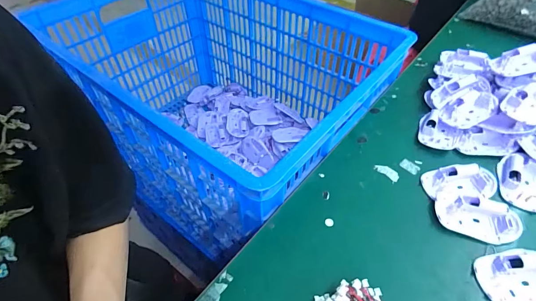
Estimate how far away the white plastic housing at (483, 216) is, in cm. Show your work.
Edge pixels: (433, 205), (523, 231)
Actual span ≈ 11.7 cm
Span in pixels = √((523 - 433)² + (231 - 205)²) = 94 px
Focal length ≈ 310 px
Depth = focal length × actual span / span in pixels = 310 × 11.7 / 94 = 38.6 cm
